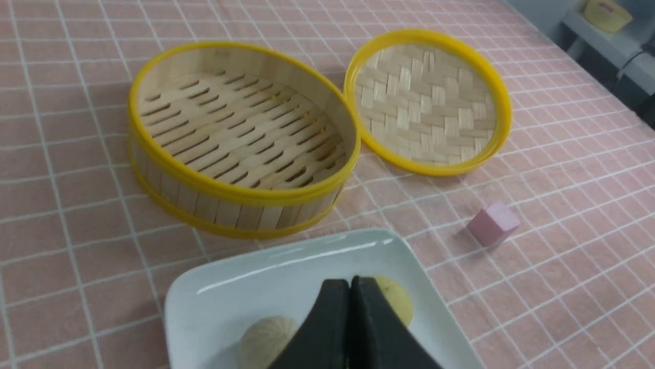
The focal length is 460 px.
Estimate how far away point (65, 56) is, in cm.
50.4
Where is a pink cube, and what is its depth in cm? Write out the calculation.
Pixel: (494, 223)
Opposite edges: (477, 239), (509, 209)
Size in the image = sqrt((509 - 477)**2 + (239 - 209)**2) = 44 px
Real size ~ 4.9 cm
Depth = focal length * real size / size in the image = 460 * 4.9 / 44 = 51.2 cm
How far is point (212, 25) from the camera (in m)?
0.634
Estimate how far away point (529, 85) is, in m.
0.828
